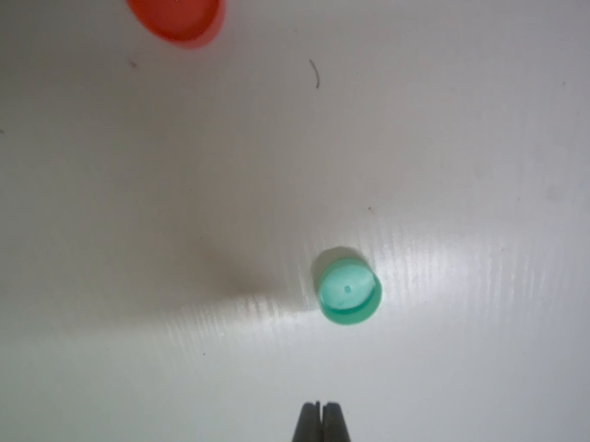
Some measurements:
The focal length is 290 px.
Could you tell me the width of the green cap at x=350, y=291? A rough figure will do. ~3 centimeters
Tell me the distance between the green cap at x=350, y=291 and the small red cap at x=187, y=22. A rough figure will do. ~10 centimeters
